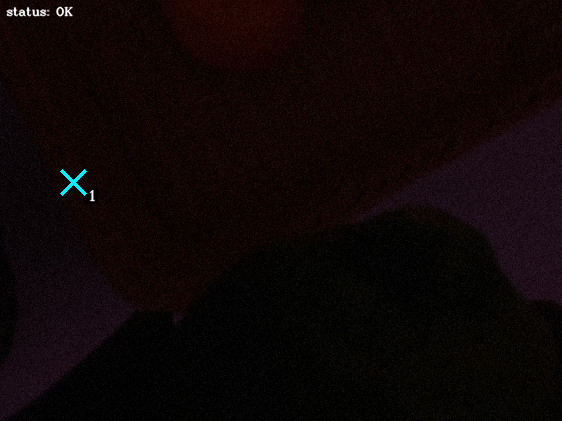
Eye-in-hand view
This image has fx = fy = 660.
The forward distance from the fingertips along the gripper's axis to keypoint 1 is 159 mm.
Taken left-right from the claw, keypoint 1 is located 113 mm to the left.
